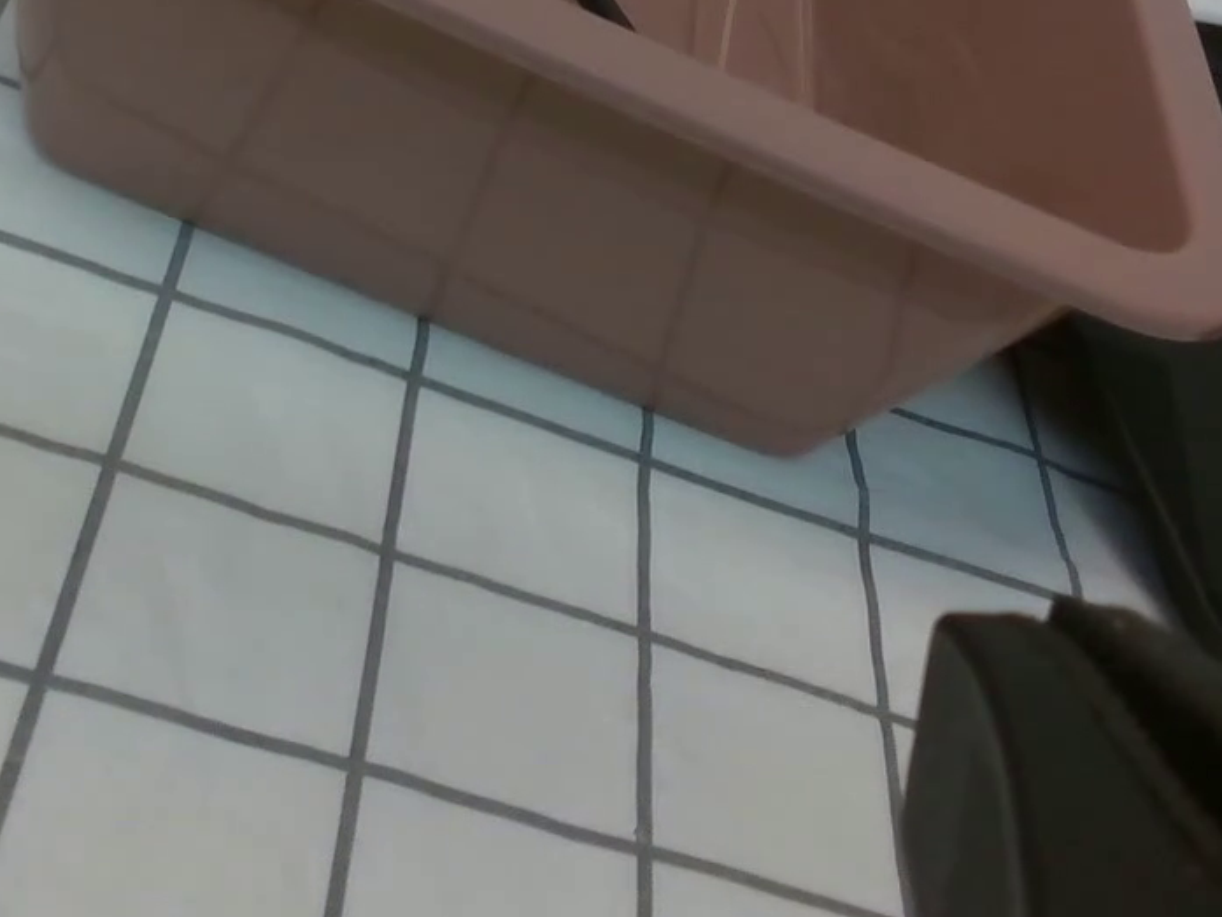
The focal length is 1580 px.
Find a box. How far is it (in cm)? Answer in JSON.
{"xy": [528, 121], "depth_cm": 24.6}
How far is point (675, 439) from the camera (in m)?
0.307
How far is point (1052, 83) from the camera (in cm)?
31.5
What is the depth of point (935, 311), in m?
0.263
